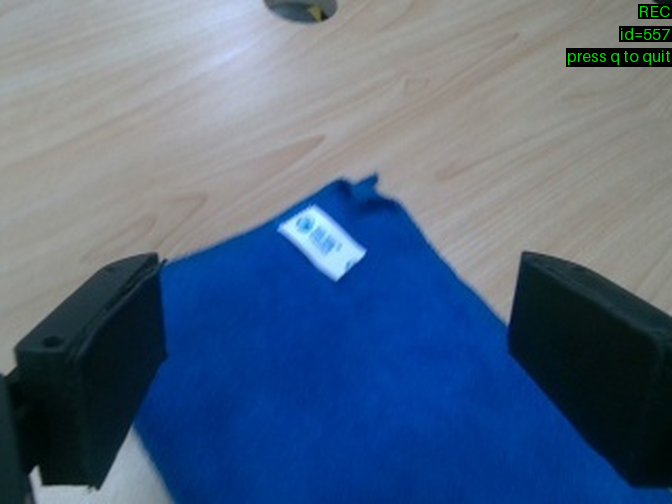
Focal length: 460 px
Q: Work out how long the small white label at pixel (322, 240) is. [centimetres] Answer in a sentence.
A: The overall length of the small white label at pixel (322, 240) works out to 3.4 centimeters.
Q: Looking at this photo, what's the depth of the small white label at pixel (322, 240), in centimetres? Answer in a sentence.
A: Along the camera's viewing axis, the small white label at pixel (322, 240) is 20.2 centimeters out.
